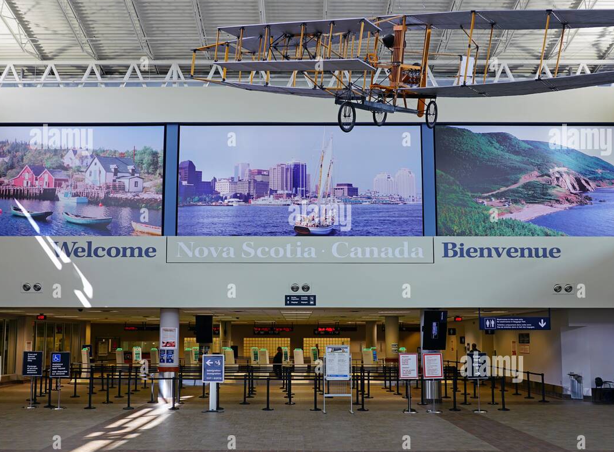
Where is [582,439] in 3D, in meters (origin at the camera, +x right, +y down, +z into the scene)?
(4.66, 3.61, 11.03)

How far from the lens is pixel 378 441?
37.4ft

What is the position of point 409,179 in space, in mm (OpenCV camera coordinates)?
(2938, -1329, 19002)

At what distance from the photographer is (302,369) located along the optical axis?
1104 inches

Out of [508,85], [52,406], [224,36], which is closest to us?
[508,85]

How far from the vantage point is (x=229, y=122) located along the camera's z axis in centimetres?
1927

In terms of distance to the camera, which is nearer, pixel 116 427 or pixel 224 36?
pixel 116 427

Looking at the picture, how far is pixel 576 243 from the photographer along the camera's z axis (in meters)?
18.4

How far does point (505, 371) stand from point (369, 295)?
8249 millimetres

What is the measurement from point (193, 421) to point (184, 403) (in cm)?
384

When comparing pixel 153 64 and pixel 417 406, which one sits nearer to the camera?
pixel 417 406

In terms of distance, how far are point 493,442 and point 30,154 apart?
14900 millimetres

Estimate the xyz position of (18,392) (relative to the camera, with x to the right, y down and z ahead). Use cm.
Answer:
(-920, 534, 2121)

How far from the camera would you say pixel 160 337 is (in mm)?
18651

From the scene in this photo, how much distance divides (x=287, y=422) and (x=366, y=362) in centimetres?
1715

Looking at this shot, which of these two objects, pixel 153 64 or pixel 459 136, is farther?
pixel 153 64

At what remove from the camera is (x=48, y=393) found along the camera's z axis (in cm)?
1924

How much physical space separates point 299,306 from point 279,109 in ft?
18.7

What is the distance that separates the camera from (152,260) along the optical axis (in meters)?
18.6

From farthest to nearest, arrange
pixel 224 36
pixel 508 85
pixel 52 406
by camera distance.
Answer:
1. pixel 224 36
2. pixel 52 406
3. pixel 508 85

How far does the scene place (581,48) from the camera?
21.2 metres

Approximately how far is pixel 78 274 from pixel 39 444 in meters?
8.13

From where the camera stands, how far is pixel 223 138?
1936 cm
